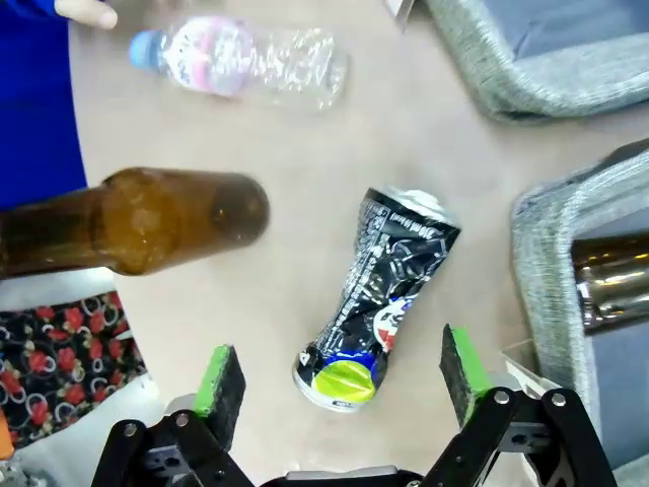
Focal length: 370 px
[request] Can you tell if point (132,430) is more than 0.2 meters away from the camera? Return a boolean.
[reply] False
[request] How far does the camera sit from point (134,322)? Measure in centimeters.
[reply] 31.1
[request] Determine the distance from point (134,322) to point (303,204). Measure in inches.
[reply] 8.0
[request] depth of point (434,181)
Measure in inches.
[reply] 8.6
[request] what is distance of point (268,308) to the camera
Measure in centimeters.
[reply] 26.4
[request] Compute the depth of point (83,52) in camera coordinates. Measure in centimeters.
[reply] 29.4
